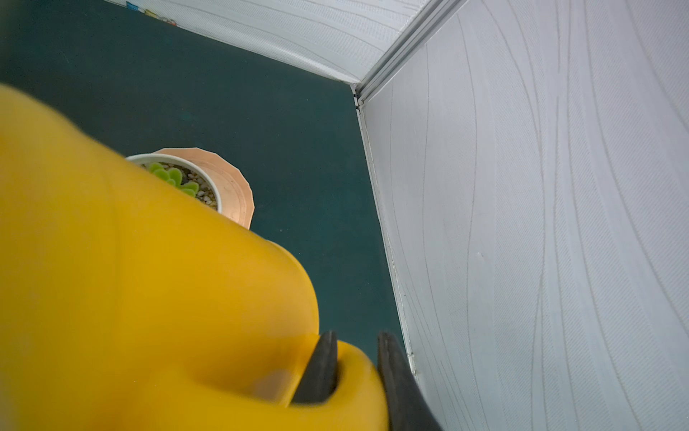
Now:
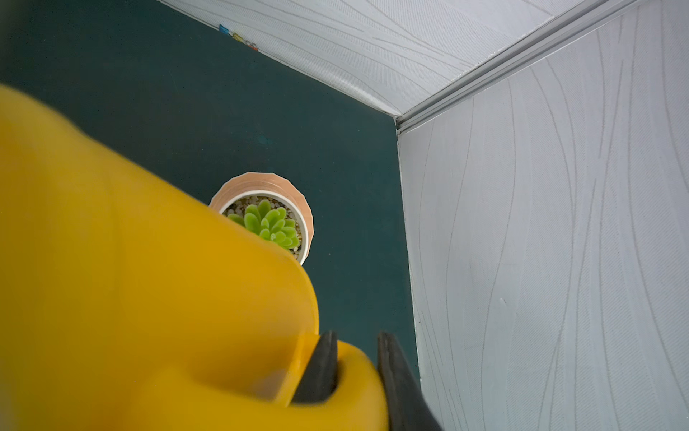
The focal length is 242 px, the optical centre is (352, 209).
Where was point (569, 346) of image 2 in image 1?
[553, 290]
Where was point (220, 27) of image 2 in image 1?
[127, 4]
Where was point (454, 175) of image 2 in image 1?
[417, 132]
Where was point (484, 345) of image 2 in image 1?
[468, 307]
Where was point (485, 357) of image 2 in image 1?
[471, 320]
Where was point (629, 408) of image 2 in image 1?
[624, 348]
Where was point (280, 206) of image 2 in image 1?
[179, 169]
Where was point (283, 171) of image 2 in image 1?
[214, 146]
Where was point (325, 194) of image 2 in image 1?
[271, 169]
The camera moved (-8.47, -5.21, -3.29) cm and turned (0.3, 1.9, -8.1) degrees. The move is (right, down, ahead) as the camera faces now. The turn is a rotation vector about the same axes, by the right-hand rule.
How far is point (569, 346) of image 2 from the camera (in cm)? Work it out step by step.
Same point in image 1: (553, 290)
Lens distortion: small, but non-square pixels can throw off triangulation
Depth by eye ≈ 35.0 cm
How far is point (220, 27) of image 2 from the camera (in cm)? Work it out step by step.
Same point in image 1: (127, 4)
Lens distortion: small, but non-square pixels can throw off triangulation
Depth by eye ≈ 35.2 cm
